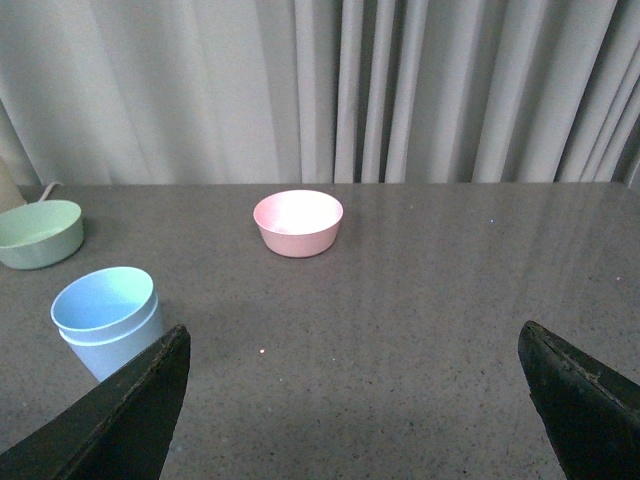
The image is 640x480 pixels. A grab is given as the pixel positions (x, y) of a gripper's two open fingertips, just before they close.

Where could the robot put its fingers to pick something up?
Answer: [[56, 346], [167, 300]]

